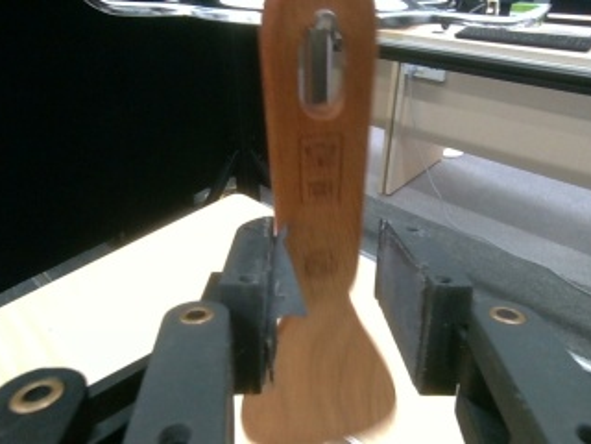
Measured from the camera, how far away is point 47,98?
100.3cm

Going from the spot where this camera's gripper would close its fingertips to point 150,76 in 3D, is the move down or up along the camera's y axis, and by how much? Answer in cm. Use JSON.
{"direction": "up", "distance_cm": 44.2}

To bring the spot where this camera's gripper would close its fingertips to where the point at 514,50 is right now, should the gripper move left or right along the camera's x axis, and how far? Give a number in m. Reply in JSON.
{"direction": "right", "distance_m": 0.591}

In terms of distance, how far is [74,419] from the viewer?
0.175ft

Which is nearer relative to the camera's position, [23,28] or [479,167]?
[23,28]

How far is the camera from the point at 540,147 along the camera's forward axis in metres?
1.393

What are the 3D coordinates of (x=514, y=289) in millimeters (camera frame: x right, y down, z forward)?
(769, 237, 1416)

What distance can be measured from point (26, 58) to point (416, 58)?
0.980 metres

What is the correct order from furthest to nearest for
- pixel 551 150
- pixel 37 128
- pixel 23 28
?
pixel 551 150 → pixel 37 128 → pixel 23 28

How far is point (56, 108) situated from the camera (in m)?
1.028

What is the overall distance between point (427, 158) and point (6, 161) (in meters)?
1.732

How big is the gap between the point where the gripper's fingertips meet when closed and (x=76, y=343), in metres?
0.493

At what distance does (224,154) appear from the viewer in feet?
5.059

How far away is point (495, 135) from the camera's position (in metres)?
1.476

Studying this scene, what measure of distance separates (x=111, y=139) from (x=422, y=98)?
1.157 meters

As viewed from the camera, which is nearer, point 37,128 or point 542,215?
point 37,128

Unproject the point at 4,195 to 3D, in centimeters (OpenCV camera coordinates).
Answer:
(-74.3, -6.8, 100.6)

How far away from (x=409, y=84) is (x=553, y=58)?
1.986 ft

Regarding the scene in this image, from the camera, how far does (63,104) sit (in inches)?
40.90

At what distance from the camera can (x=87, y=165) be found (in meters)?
1.152

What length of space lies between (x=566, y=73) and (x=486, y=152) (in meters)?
0.662

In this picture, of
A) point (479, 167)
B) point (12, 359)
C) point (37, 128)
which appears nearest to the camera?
point (12, 359)

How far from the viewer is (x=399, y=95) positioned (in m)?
1.621

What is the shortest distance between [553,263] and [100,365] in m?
1.590

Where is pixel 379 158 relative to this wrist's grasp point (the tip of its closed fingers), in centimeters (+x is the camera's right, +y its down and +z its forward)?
(37.3, -29.5, 171.2)

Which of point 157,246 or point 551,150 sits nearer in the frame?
point 157,246

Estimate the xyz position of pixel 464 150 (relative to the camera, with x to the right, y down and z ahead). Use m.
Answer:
(0.663, -0.279, 1.581)
